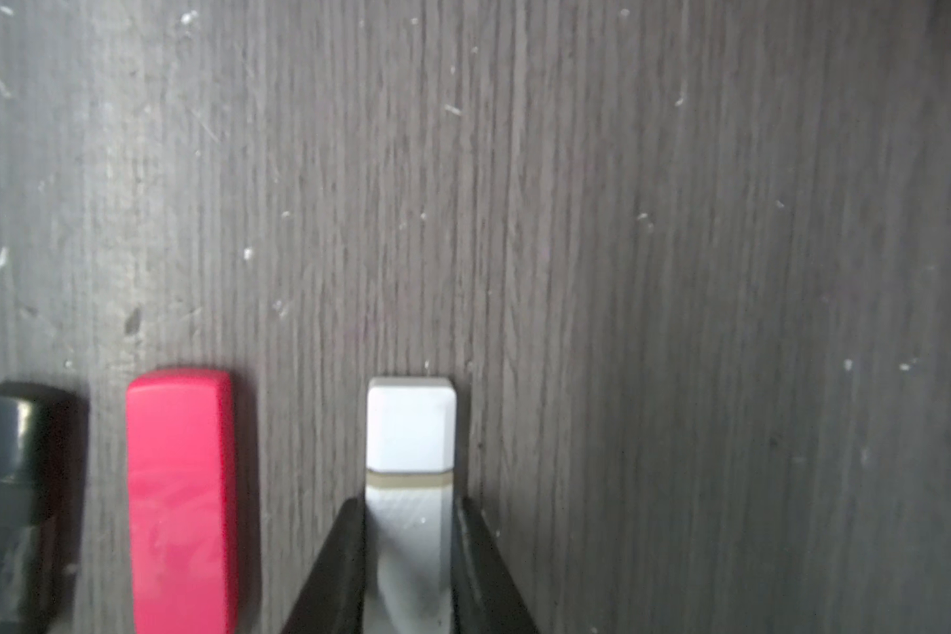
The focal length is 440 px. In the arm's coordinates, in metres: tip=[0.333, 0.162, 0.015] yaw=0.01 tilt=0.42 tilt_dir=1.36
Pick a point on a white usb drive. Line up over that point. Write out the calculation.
White usb drive: pixel (408, 448)
Going straight down, the gripper lands at: (418, 518)
Offset right in the image ≈ -0.004 m
Offset up in the image ≈ 0.018 m
Image right, in the arm's axes = (cos(yaw), sin(yaw)) = (cos(0.01), sin(0.01)) = (1.000, 0.010)
Image up, in the arm's axes = (-sin(yaw), cos(yaw)) = (-0.010, 1.000)
Move = offset right × image right + offset up × image up = -0.004 × (1.000, 0.010) + 0.018 × (-0.010, 1.000) = (-0.004, 0.018) m
Goal = tip + move = (0.333, 0.162) + (-0.004, 0.018) = (0.329, 0.180) m
Length of the move = √((-0.004)² + 0.018²) = 0.018 m
Lined up before the move (within 0.02 m)? 0.018 < 0.02, so yes
